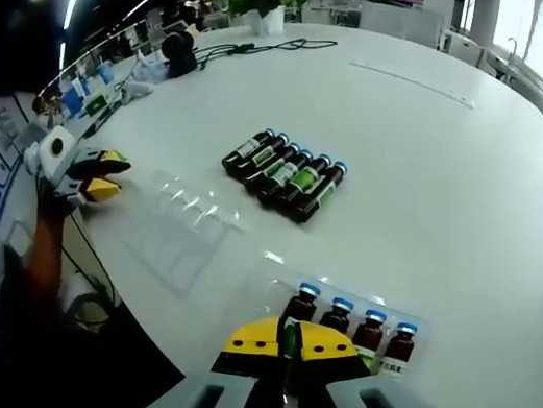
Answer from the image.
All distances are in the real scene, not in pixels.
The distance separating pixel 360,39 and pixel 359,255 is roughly 0.79 m.
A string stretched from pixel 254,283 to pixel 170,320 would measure 0.08 m.
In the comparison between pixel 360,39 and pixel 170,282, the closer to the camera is pixel 170,282.
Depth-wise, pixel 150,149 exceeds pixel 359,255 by 0.14 m.
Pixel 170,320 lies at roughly 0.15 m from the camera.
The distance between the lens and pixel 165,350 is 0.14 m.
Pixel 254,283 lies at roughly 0.16 m from the camera.
